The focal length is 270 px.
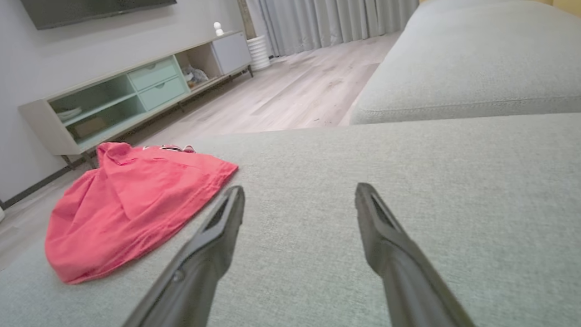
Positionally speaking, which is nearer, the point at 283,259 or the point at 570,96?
the point at 283,259

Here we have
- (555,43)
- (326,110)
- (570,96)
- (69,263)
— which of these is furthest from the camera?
(326,110)

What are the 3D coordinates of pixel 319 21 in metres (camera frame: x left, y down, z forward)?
(-0.357, -1.761, 3.444)

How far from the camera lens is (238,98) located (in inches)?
93.03

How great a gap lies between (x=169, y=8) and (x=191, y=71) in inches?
23.38

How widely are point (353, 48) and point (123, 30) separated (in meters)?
2.158

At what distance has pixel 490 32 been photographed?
2.265 ft

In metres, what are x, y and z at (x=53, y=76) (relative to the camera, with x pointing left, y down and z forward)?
(1.558, -0.572, 1.804)

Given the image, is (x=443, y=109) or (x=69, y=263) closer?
(x=69, y=263)

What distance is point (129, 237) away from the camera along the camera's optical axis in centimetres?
27.9

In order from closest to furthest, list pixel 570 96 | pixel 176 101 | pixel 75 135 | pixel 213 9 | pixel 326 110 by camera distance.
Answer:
1. pixel 570 96
2. pixel 326 110
3. pixel 75 135
4. pixel 176 101
5. pixel 213 9

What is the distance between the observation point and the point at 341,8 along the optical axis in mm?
3262

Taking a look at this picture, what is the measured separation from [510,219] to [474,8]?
1219 mm

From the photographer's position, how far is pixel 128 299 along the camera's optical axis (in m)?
0.236

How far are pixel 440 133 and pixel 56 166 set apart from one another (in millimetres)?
2296

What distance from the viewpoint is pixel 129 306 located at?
0.230 m

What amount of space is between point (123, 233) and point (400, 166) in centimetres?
29.4

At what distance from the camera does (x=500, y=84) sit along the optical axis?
1.504ft

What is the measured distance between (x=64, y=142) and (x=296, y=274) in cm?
204.8

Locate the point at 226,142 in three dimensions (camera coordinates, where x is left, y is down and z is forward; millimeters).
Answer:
(115, -37, 501)

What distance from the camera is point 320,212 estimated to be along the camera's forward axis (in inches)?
9.84

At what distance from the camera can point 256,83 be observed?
2.734 m

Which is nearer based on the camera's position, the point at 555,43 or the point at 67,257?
the point at 67,257
